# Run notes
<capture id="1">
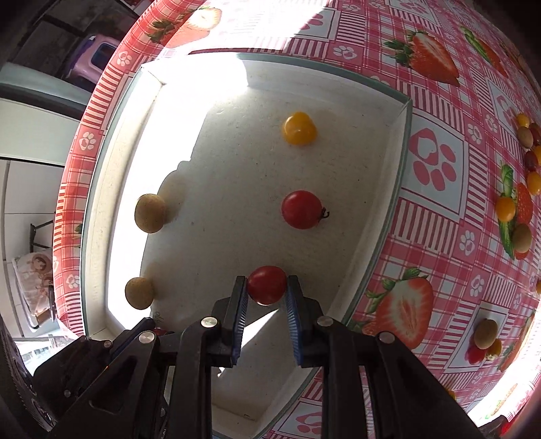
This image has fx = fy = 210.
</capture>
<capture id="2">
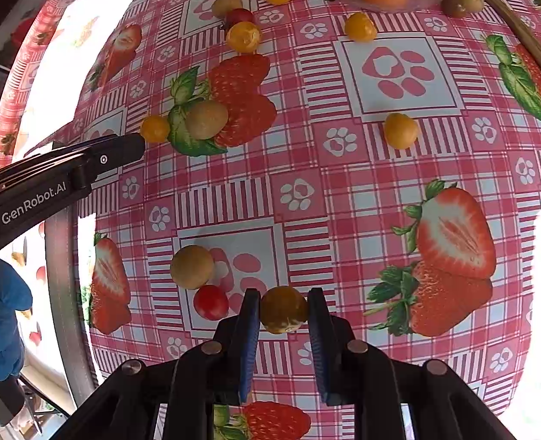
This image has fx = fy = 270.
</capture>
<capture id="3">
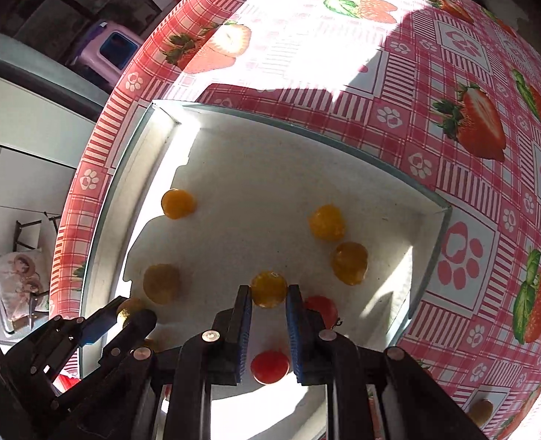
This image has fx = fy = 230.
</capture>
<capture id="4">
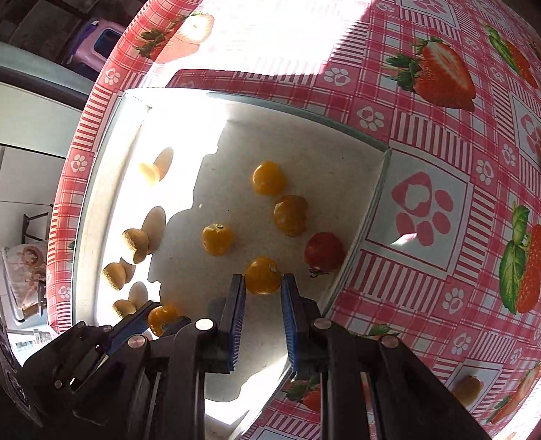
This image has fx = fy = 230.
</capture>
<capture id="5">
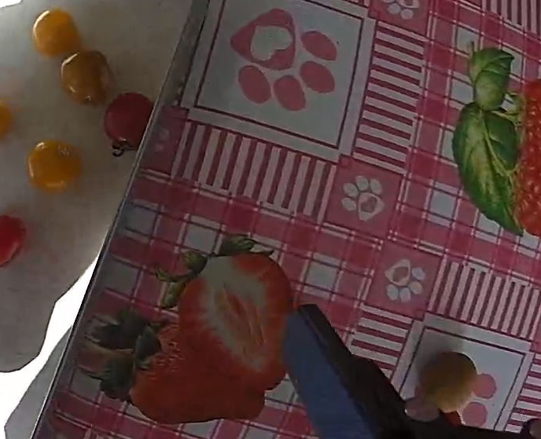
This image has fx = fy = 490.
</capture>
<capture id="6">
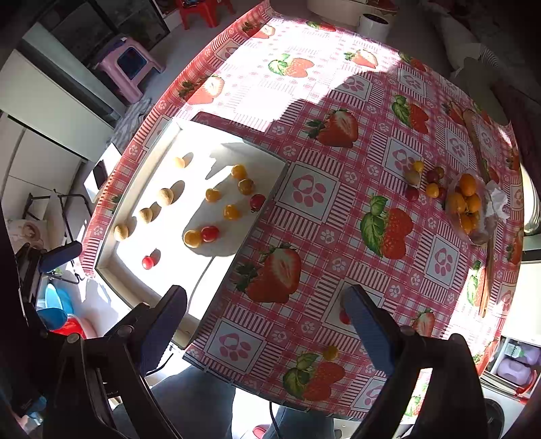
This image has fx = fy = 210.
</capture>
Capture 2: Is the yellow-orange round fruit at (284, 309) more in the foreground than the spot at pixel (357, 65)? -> yes
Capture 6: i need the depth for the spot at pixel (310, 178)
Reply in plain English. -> Depth: 277 millimeters.
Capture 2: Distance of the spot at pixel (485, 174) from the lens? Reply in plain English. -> I'd estimate 119 millimeters.
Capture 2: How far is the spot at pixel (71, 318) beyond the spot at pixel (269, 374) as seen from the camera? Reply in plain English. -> Just about 41 millimeters.
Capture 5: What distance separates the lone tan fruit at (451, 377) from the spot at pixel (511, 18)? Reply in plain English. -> It comes to 170 millimeters.
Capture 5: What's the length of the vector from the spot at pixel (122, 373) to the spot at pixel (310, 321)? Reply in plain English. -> Best guess: 121 millimeters.
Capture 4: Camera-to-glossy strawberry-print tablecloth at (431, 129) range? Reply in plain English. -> I'd estimate 114 millimeters.
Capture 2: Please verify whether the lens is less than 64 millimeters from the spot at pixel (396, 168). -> no
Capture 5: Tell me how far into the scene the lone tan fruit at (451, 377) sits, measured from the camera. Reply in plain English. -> Roughly 189 millimeters from the viewpoint.
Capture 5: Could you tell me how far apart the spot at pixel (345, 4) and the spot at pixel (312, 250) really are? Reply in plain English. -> They're about 110 millimeters apart.
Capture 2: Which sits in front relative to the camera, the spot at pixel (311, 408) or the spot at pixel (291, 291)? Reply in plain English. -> It's the spot at pixel (291, 291).
